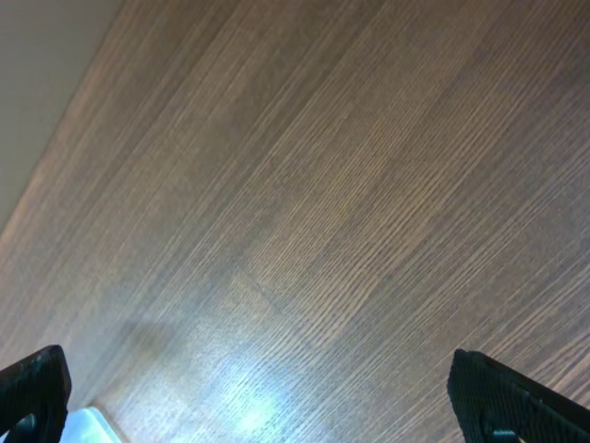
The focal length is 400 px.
(1) When you look at this photo, can you tell me which of the two, point [420, 340] or point [267, 108], is positioned farther away from the camera that took it?
Solution: point [267, 108]
(2) Is it the case that point [511, 182] lies farther from the camera than point [123, 26]?
Solution: Nope
(3) Quick one: point [527, 249] nearer the lens than point [146, 147]?
Solution: Yep
(4) Estimate the distance from the camera to point [385, 401]. (in centimetres)
Solution: 29.7
(5) Any idea how far point [527, 249] is from point [420, 340] (centimetres)?
Solution: 9.4
(6) Next, the distance between point [146, 147] and point [385, 401]. (in centimetres)
Solution: 31.3
